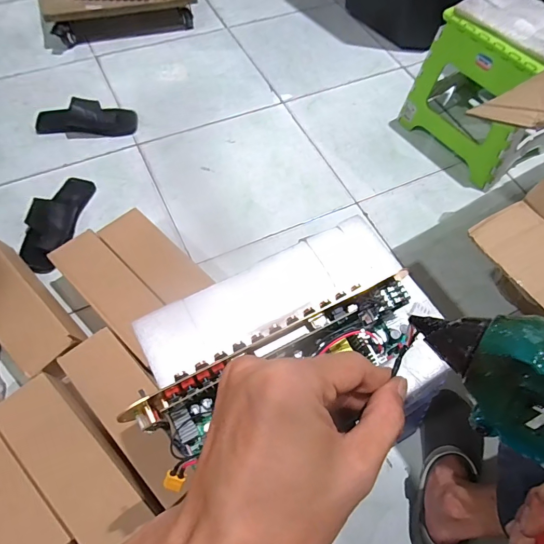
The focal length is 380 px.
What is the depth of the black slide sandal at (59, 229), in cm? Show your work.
Endpoints: (78, 178), (31, 270)
Physical span ≈ 21.9 cm
Apparent span = √((78 - 31)² + (270 - 178)²) = 103 px
Distance = focal length · physical span / apparent span = 380 · 21.9 / 103 = 80.8 cm
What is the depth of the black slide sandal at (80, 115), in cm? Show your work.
Endpoints: (37, 115), (138, 119)
Physical span ≈ 24.7 cm
Apparent span = √((138 - 37)² + (119 - 115)²) = 101 px
Distance = focal length · physical span / apparent span = 380 · 24.7 / 101 = 92.9 cm
